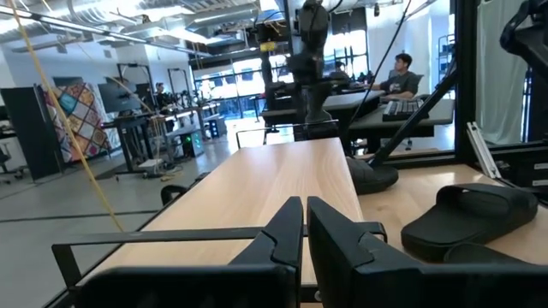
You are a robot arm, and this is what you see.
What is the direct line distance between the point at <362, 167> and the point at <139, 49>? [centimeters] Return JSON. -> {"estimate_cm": 547.8}
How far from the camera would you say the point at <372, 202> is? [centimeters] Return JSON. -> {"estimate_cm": 57.0}
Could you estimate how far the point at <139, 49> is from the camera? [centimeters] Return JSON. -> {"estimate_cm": 498.6}
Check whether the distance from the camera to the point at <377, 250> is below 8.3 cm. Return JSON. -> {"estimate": true}
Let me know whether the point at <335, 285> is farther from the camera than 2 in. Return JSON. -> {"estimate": true}
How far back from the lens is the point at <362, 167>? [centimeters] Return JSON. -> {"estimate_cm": 64.2}
